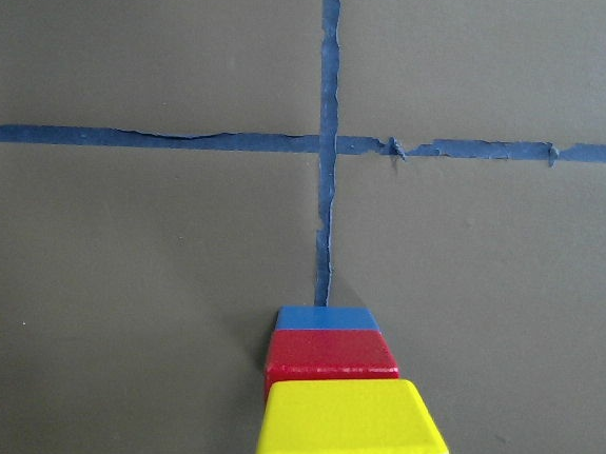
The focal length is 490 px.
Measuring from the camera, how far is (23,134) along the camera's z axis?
26.9cm

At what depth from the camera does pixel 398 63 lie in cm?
26.6

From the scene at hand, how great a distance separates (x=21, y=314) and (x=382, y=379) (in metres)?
0.209

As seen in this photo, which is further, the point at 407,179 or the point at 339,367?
the point at 407,179

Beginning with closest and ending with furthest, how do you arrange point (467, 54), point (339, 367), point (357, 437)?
point (357, 437), point (339, 367), point (467, 54)

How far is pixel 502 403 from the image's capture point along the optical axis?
278 mm

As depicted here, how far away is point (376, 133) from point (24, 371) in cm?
23.7

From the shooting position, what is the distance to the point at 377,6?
264 mm

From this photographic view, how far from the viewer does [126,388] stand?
278mm

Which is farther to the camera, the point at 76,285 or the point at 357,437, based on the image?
the point at 76,285

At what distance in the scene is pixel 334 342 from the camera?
0.684 ft

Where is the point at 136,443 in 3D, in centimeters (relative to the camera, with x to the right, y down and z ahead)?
(-9.4, 12.3, 28.0)

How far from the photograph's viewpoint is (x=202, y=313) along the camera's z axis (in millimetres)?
275

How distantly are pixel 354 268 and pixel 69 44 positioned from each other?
0.648 feet

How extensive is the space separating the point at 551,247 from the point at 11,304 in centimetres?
30.4

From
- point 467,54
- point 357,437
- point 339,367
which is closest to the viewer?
point 357,437

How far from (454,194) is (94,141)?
0.657ft

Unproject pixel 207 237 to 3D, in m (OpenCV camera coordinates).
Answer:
(-0.053, 0.006, 0.273)

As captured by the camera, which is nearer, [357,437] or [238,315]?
[357,437]

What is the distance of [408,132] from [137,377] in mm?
204

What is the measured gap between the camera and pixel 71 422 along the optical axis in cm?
27.9

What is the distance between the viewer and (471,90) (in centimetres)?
26.7

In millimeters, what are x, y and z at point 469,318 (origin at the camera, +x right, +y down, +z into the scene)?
(94, 52, 275)
